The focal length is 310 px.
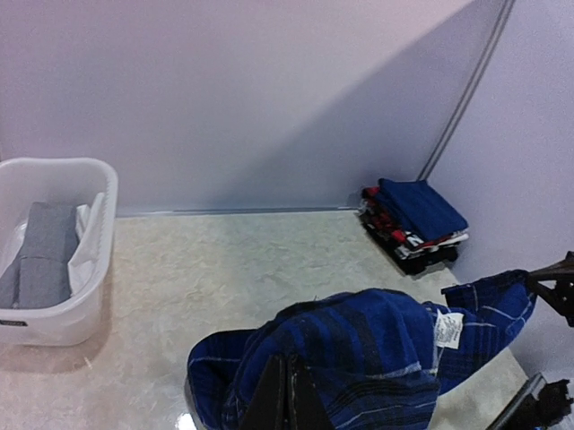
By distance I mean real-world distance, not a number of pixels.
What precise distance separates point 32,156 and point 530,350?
1.28m

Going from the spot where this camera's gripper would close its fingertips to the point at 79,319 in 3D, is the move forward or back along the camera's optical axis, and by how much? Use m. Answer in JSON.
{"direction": "forward", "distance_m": 0.239}

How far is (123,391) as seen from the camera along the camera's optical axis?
1.145 feet

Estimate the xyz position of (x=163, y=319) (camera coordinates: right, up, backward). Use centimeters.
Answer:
(-20.5, -18.5, -46.8)

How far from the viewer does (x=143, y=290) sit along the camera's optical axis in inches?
19.52

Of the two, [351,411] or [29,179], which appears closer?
[351,411]

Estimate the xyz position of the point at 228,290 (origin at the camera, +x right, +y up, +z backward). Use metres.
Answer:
(-0.107, -0.152, -0.560)

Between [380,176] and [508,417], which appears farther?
[380,176]

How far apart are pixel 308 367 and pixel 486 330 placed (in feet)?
1.01

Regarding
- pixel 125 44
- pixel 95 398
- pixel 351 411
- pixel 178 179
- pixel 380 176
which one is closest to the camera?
pixel 351 411

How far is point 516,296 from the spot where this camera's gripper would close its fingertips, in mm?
358

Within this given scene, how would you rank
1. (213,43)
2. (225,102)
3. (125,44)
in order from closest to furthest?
(125,44), (213,43), (225,102)

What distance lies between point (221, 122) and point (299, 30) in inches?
9.56

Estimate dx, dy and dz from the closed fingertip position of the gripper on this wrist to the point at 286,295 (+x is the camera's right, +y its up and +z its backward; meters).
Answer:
(0.003, -0.116, -0.501)

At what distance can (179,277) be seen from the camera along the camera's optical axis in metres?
0.55

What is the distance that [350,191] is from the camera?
896 millimetres

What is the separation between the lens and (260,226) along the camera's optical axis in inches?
28.78

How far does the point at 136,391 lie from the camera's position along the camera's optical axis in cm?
35.7

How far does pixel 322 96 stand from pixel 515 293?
1.769ft

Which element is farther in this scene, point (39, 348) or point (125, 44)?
point (125, 44)

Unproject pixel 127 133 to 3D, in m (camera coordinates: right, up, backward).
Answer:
(-0.306, 0.149, -0.529)

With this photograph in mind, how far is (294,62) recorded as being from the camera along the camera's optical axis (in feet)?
1.86

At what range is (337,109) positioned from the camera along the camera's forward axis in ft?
2.24

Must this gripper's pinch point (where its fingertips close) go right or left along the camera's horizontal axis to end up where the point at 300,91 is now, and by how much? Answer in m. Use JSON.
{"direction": "right", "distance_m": 0.032}

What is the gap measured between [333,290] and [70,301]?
50.4 centimetres

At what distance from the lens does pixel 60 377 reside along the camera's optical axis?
32.2 centimetres

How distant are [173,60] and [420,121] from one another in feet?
2.24
